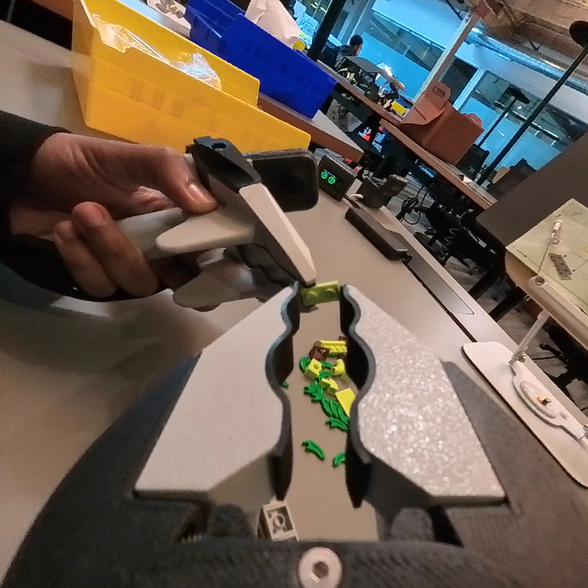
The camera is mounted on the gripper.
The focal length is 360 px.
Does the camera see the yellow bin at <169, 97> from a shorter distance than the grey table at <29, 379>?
no
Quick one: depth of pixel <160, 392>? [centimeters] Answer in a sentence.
Pixel <160, 392> is at a depth of 8.5 cm.
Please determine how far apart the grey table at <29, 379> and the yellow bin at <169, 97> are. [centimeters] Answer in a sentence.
From the grey table at <29, 379> to the yellow bin at <169, 97> it is 37.5 cm.
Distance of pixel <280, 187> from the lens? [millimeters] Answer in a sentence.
The camera is separated from pixel <280, 187> by 289 mm.
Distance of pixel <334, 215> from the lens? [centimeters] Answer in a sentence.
The distance from the camera to pixel <334, 215> is 68.1 cm.
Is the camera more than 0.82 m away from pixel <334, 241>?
no
